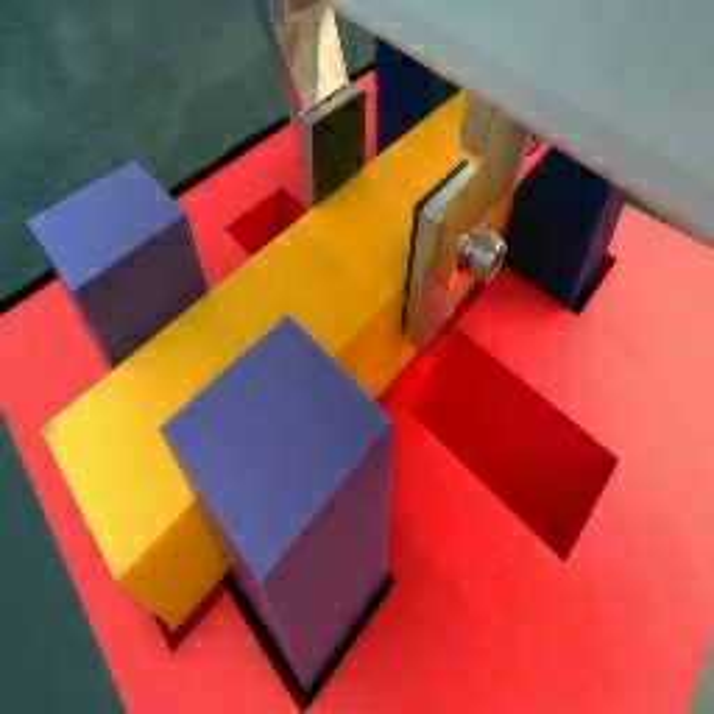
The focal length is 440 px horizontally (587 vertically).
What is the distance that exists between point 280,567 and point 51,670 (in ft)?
0.484

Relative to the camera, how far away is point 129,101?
0.288 m

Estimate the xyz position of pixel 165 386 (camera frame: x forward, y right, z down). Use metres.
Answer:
(0.105, -0.044, 0.005)

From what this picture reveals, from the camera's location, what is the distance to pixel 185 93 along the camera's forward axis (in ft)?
1.002

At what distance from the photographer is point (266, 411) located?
0.079 m

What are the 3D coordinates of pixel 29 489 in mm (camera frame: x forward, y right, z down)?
(197, -146, 44)

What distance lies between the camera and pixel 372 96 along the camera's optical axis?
25.4 centimetres

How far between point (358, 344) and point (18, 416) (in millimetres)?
121

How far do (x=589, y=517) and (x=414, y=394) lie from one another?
66mm

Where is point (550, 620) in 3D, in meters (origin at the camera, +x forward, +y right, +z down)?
(0.111, 0.052, 0.050)

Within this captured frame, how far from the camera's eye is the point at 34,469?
136 millimetres

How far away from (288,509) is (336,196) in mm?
93

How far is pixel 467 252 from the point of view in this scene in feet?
0.362

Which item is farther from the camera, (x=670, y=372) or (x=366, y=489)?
(x=670, y=372)

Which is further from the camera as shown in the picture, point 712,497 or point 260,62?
point 260,62

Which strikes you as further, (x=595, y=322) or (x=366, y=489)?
(x=595, y=322)

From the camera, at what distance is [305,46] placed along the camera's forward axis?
12.0 centimetres

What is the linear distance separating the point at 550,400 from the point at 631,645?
57 mm

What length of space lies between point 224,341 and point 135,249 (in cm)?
2.7

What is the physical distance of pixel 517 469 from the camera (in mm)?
169

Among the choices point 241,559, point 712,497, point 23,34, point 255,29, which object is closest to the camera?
point 241,559

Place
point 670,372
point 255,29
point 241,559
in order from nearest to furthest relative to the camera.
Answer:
point 241,559, point 670,372, point 255,29

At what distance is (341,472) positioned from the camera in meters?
0.072
